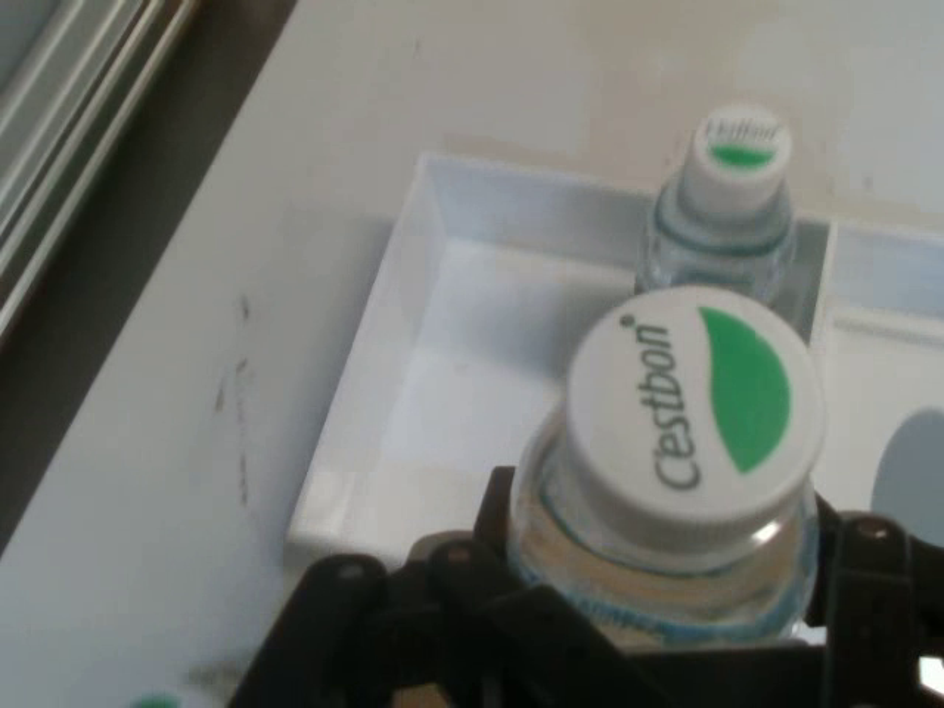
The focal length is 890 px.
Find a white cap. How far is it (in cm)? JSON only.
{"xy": [742, 146], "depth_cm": 28.8}
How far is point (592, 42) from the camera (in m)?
0.540
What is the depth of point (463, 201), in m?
0.461
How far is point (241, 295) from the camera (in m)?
0.506
